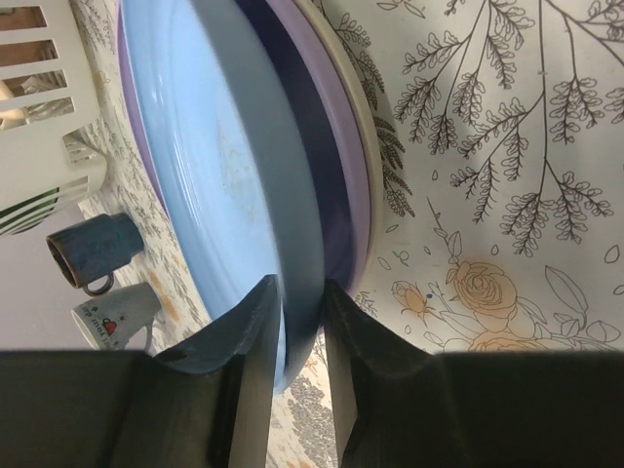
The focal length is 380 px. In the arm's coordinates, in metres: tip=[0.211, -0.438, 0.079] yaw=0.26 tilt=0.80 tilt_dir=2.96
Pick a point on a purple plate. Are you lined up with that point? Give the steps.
Purple plate: at (122, 53)
Going straight down, the gripper lands at: (382, 228)
Gap right in the picture ≈ -0.160 m
Gap up in the picture ≈ 0.067 m
Picture right, in the arm's axes = (cos(yaw), sin(yaw)) = (cos(0.26), sin(0.26)) = (0.966, 0.257)
Picture up, in the arm's axes = (-sin(yaw), cos(yaw)) = (-0.257, 0.966)
Move = gap right × picture right + gap up × picture up = -0.160 × (0.966, 0.257) + 0.067 × (-0.257, 0.966) = (-0.172, 0.024) m
Target = tip + move = (0.211, -0.438) + (-0.172, 0.024) = (0.039, -0.414) m
Distance to move = √((-0.172)² + 0.024²) = 0.174 m
Lined up (within 0.02 m)? 0.174 ≥ 0.02, so no
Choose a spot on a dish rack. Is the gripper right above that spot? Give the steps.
Dish rack: at (49, 99)
Going straight down, the gripper lands at: (382, 228)
Gap right in the picture ≈ -0.282 m
Gap up in the picture ≈ 0.025 m
Picture right, in the arm's axes = (cos(yaw), sin(yaw)) = (cos(0.26), sin(0.26)) = (0.966, 0.257)
Picture up, in the arm's axes = (-sin(yaw), cos(yaw)) = (-0.257, 0.966)
Move = gap right × picture right + gap up × picture up = -0.282 × (0.966, 0.257) + 0.025 × (-0.257, 0.966) = (-0.279, -0.048) m
Target = tip + move = (0.211, -0.438) + (-0.279, -0.048) = (-0.068, -0.486) m
Distance to move = √((-0.279)² + (-0.048)²) = 0.283 m
Lined up (within 0.02 m)? 0.283 ≥ 0.02, so no
